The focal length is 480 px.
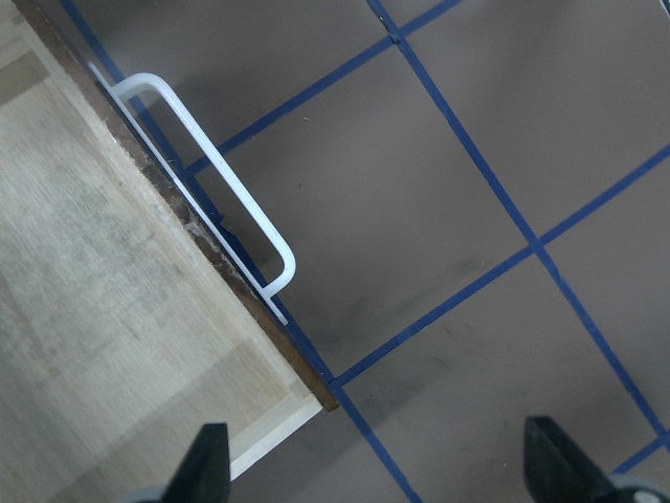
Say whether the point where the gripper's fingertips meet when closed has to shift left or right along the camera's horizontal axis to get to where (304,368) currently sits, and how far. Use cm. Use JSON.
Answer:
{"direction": "left", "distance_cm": 3.3}

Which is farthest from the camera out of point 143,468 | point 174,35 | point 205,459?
point 174,35

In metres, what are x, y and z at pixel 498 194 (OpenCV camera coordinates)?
(0.153, -0.053, 0.471)

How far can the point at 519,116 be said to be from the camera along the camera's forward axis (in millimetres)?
472

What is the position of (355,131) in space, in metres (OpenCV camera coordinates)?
(0.013, -0.112, 0.463)

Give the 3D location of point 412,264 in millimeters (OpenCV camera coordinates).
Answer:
(69, 15, 467)

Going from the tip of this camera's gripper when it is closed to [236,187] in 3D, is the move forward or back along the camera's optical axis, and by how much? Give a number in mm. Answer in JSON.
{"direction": "forward", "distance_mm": 159}

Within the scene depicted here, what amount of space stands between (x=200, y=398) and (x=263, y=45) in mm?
321

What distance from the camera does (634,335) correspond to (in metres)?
0.480

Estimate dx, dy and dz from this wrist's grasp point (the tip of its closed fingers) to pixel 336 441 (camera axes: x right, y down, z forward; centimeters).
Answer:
(-1.5, 12.6, 30.6)

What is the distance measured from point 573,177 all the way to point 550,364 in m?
0.185

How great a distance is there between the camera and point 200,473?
116mm

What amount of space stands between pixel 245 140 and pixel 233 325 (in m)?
0.192

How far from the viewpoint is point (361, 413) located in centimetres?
46.6

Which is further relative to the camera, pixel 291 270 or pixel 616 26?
pixel 616 26

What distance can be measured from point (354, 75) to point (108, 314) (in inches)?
11.87

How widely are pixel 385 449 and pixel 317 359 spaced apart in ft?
0.358

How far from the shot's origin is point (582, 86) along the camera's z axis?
0.476 metres

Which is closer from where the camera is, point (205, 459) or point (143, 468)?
point (205, 459)

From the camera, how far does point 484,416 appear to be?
47.3 centimetres

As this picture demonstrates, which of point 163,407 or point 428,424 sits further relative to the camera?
point 428,424

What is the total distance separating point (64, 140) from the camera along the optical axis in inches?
13.31

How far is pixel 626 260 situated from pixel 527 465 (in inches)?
16.11

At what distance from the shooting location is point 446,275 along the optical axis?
1.539 ft

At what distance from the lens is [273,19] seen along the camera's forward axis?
1.502ft

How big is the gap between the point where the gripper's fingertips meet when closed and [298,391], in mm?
164

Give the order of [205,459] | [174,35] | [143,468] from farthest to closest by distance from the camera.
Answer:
[174,35] → [143,468] → [205,459]
